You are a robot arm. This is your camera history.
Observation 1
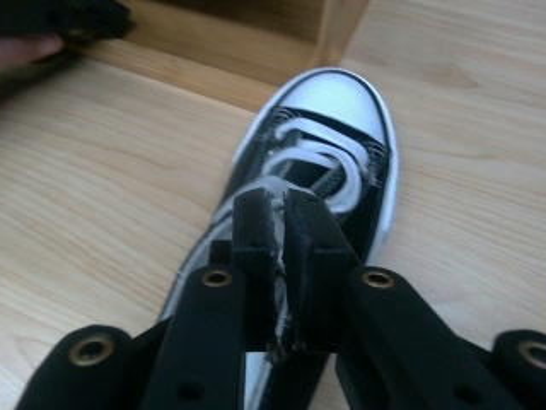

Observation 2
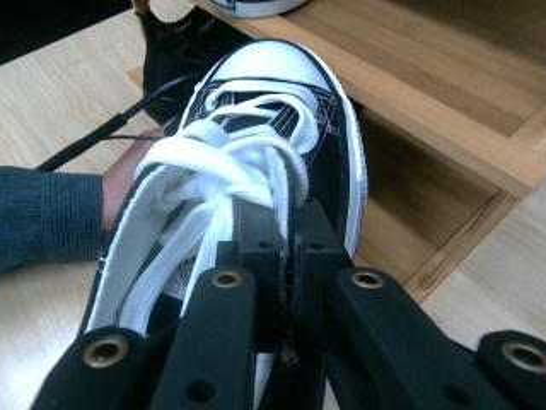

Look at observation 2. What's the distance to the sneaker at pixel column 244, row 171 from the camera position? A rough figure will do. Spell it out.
one hundred fourteen millimetres
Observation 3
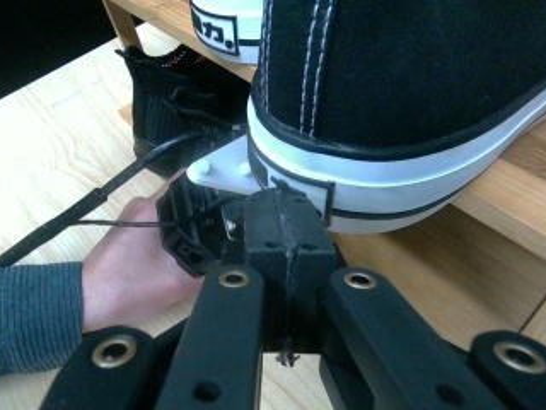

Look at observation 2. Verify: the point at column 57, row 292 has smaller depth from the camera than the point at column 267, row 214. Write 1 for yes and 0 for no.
0
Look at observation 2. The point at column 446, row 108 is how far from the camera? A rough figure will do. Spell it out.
one hundred ninety-four millimetres
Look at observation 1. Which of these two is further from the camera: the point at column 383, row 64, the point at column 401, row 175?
the point at column 383, row 64
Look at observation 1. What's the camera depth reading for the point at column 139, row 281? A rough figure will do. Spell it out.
two hundred two millimetres
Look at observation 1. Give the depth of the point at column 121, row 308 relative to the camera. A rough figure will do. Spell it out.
one hundred ninety-four millimetres
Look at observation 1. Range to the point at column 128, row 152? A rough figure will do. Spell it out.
two hundred forty-four millimetres
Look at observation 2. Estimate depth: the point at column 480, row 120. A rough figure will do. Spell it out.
one hundred ninety-four millimetres
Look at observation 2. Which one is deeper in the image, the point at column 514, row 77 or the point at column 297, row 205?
the point at column 514, row 77
